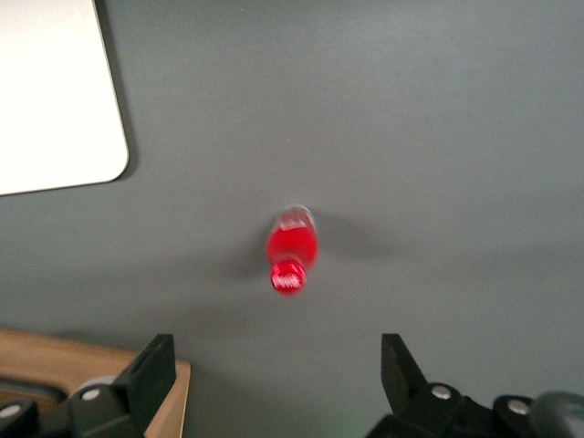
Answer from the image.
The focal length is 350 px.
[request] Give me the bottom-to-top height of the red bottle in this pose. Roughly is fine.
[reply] 16 centimeters
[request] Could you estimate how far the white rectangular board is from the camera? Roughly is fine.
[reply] 42 centimeters
